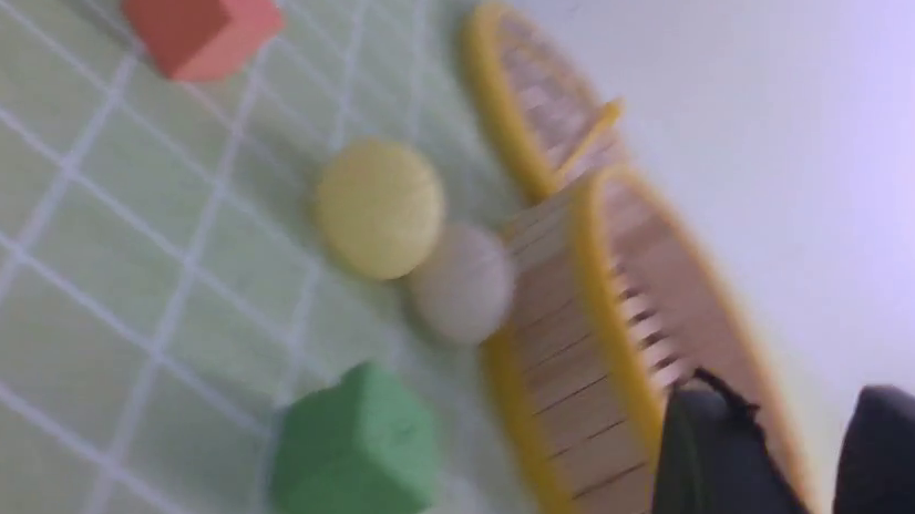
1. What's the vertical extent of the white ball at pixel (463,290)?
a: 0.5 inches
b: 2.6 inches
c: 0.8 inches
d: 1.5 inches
d
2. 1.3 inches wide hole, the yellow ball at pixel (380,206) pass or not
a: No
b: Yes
a
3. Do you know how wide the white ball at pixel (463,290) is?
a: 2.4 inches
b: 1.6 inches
b
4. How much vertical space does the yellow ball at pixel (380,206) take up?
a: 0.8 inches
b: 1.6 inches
b
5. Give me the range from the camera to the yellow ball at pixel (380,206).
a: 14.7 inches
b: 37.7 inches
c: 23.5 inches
a
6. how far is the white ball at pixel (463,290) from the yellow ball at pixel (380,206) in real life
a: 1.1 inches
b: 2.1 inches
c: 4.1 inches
b
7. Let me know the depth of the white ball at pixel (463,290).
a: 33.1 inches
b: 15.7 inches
b
